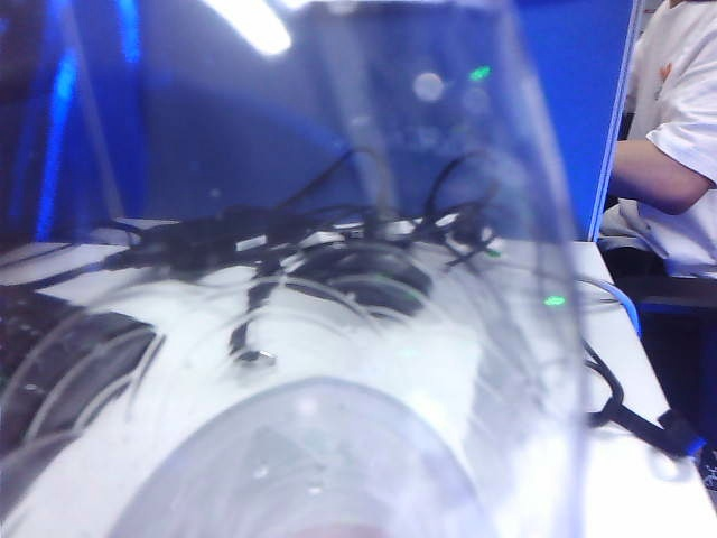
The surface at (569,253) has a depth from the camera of 44.9 centimeters.
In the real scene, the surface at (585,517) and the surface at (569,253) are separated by 25.3 centimeters, point to point.
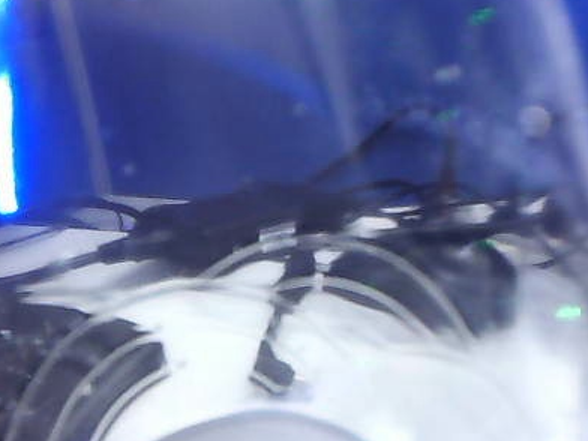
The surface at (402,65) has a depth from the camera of 50.8 centimeters.
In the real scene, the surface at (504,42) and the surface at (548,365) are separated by 24.7 centimeters, point to point.
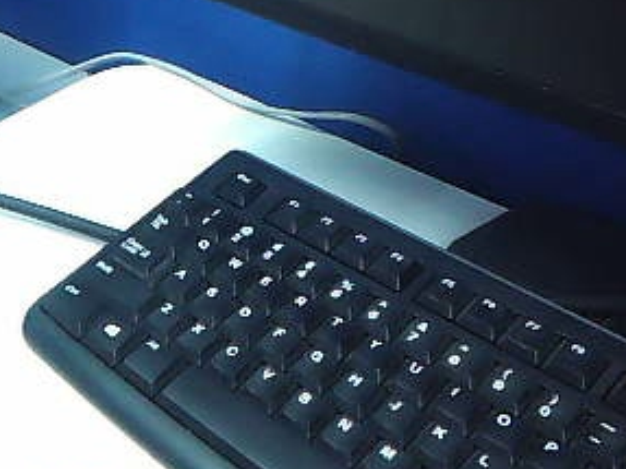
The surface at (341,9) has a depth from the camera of 38.5 centimeters.
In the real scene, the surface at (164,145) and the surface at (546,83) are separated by 27.3 centimeters, point to point.
